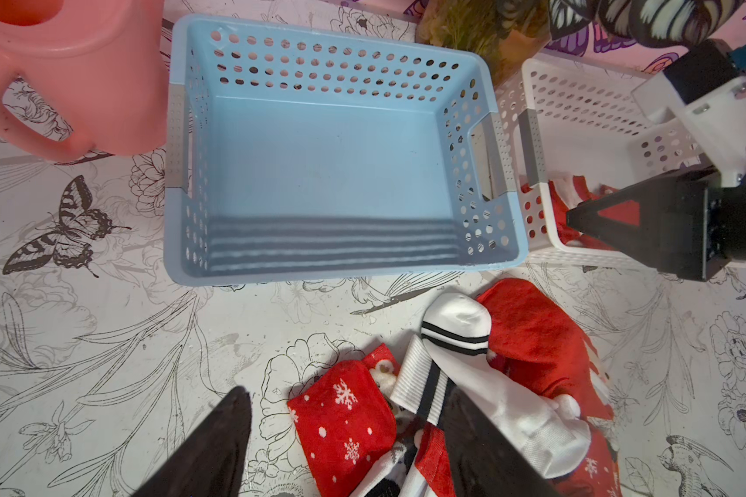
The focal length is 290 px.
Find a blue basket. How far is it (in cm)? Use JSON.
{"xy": [324, 174], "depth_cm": 32.3}
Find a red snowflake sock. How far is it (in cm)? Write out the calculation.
Location: (344, 420)
Endpoints: (303, 450), (389, 408)
Apparent size = √((389 - 303)² + (450 - 408)²) = 96 px
Real size ≈ 7.9 cm
Distance = focal length × real size / apparent size = 290 × 7.9 / 96 = 23.9 cm
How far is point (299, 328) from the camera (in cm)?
28.2
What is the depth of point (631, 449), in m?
0.34
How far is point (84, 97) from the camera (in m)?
0.21
